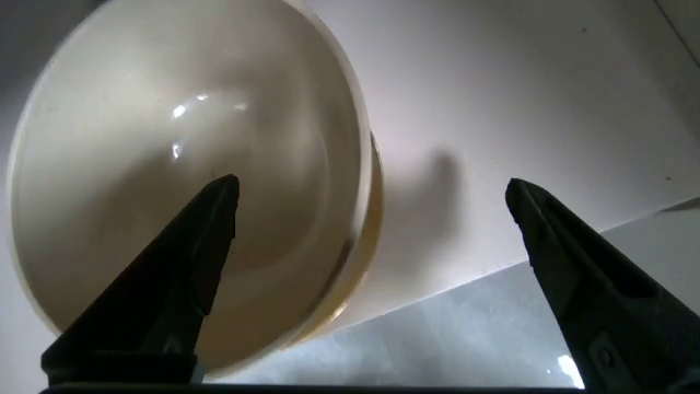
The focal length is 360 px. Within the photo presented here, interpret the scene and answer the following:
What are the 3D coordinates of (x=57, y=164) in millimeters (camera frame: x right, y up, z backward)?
(-125, 14, -152)

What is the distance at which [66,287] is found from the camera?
14.9 cm

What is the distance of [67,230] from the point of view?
156mm

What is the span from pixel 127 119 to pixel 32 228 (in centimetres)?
5.9

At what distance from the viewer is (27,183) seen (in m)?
0.145

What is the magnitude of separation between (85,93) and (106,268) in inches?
3.06

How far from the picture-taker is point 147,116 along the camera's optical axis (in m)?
0.170

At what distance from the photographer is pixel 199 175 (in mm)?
181

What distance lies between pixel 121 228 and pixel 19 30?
24.6 cm

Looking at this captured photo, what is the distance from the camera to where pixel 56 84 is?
5.59 inches

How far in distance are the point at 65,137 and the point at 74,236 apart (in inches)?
1.73

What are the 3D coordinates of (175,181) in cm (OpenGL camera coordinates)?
(-8.8, 0.8, -18.2)

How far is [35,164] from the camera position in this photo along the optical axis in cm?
14.6

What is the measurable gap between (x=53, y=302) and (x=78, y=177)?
0.177ft

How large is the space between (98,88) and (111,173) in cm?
3.9

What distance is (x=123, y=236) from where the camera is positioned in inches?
6.74

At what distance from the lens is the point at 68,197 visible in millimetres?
157

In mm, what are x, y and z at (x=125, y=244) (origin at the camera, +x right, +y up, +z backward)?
(-107, -23, -171)
